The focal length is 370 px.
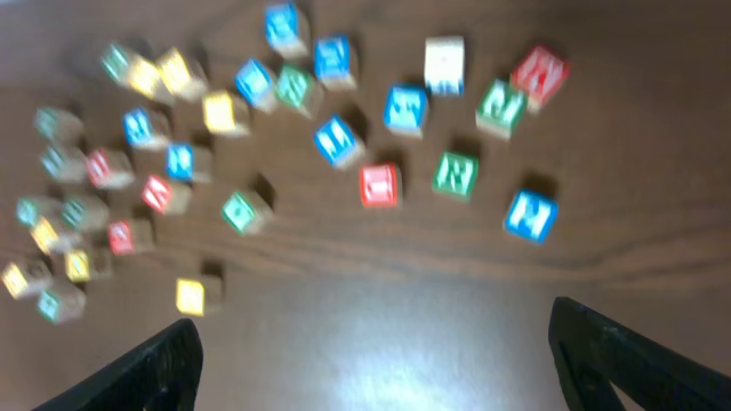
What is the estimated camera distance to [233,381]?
1.269 feet

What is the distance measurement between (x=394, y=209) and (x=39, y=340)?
496 mm

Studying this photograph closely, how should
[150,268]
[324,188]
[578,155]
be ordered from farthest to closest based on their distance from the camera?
[150,268] → [324,188] → [578,155]

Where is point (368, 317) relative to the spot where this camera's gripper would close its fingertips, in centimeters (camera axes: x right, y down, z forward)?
(0.6, 7.1, 24.9)

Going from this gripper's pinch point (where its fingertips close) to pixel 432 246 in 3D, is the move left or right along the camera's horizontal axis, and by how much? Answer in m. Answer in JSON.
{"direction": "right", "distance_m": 0.062}

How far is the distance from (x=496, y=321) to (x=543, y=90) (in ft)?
0.615

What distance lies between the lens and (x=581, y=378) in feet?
0.271

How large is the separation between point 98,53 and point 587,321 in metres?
0.557

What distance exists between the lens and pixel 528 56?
27.5cm

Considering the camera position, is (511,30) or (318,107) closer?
(511,30)

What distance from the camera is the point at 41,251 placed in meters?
0.471

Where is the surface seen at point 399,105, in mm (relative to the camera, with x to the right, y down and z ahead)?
(30, -80, 303)

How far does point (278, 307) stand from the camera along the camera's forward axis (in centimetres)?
37.1

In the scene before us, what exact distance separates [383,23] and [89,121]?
1.225 ft

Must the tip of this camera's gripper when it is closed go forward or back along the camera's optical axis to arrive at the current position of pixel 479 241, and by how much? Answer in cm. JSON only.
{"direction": "forward", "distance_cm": 21.9}

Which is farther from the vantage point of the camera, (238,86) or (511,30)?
(238,86)

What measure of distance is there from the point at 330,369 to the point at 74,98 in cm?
44.7

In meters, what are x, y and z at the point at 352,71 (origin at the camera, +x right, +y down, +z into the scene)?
(-0.009, -0.117, 0.328)

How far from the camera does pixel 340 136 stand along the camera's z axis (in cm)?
31.8

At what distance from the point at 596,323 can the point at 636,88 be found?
284mm

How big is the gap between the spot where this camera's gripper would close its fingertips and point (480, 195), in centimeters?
24.5

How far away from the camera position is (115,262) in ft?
1.425

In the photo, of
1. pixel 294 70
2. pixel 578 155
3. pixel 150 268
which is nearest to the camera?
pixel 578 155

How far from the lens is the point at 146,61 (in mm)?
420

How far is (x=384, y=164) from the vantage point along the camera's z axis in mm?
339

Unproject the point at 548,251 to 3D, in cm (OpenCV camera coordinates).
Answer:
(15.1, 3.9, 29.8)
